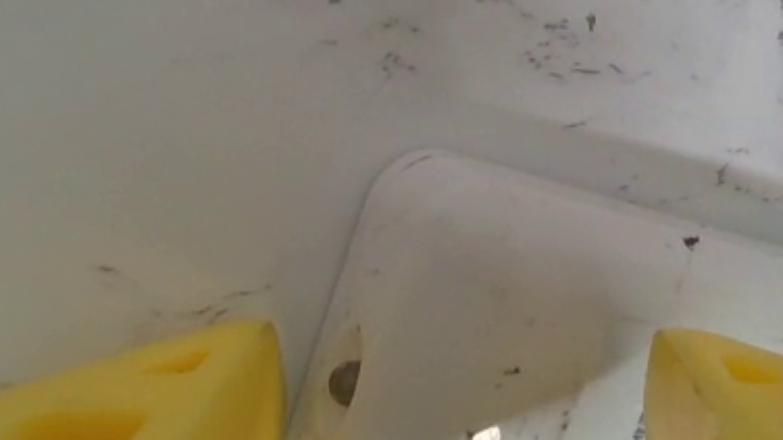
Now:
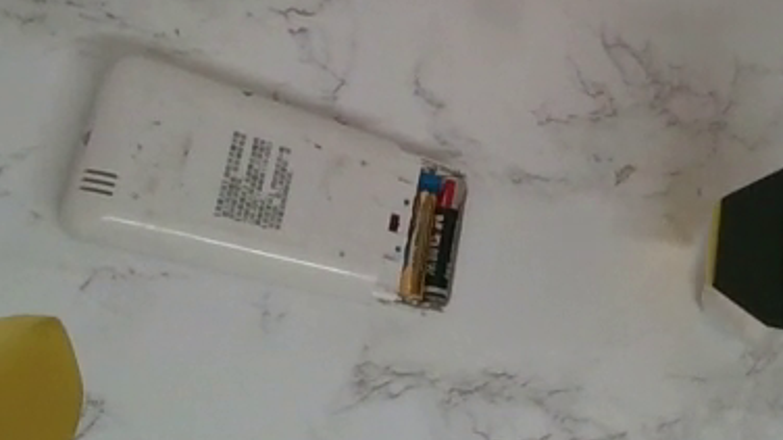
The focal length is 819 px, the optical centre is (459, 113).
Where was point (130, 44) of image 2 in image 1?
[494, 44]
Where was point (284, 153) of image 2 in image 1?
hidden
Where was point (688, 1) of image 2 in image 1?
out of view
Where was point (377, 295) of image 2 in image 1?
out of view
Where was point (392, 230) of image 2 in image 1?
out of view
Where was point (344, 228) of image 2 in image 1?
out of view
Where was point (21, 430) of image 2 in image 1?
on the gripper
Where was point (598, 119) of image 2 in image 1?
out of view
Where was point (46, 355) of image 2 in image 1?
on the gripper
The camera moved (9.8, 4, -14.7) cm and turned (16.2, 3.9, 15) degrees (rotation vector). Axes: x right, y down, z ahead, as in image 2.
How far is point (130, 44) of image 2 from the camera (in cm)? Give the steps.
In image 1: (494, 44)
Lens distortion: small
With the camera's turn undone = (494, 44) rotated by (-16.2, -3.9, -15) degrees = (450, 276)
Parallax in x = 450 - 130 = 320 px
Pixels from centre = 450 - 459 = -9 px
Depth = (focal length * move right - pixels from centre * move ahead) / parallax = (819 * 9.8 - (-9) * (-14.7)) / 320 = (8026.2 - 132.3) / 320 = 7893.9 / 320 = 24.7 cm
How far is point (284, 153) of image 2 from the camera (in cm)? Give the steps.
In image 1: hidden, so can't triangulate
Depth by eye ~ 24.7 cm
